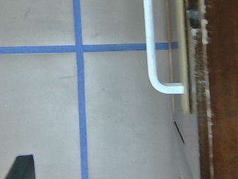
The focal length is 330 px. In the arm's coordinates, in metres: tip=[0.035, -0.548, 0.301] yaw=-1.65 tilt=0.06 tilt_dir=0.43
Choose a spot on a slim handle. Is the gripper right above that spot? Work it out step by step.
Slim handle: pixel (148, 2)
Going straight down, the gripper lands at: (126, 68)
Offset right in the picture ≈ 0.020 m
Offset up in the picture ≈ 0.083 m
Picture right, in the arm's axes = (cos(yaw), sin(yaw)) = (cos(-1.65), sin(-1.65)) = (-0.079, -0.997)
Picture up, in the arm's axes = (-sin(yaw), cos(yaw)) = (0.997, -0.079)
Move = offset right · picture right + offset up · picture up = 0.020 · (-0.079, -0.997) + 0.083 · (0.997, -0.079) = (0.081, -0.026) m
Goal = tip + move = (0.035, -0.548) + (0.081, -0.026) = (0.116, -0.574) m
Distance to move = √(0.081² + (-0.026)²) = 0.085 m
Lined up (within 0.02 m)? 0.085 ≥ 0.02, so no
